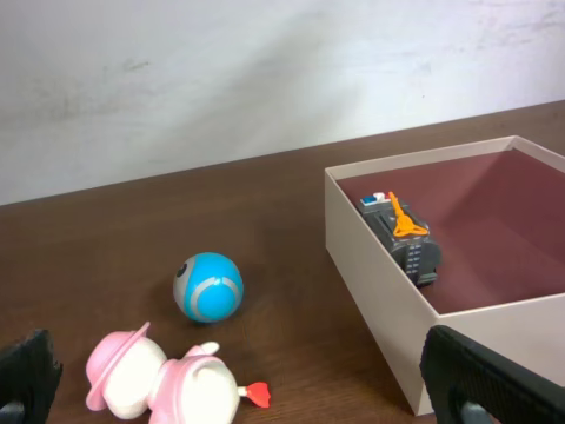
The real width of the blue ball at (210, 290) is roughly 5.5 centimeters.
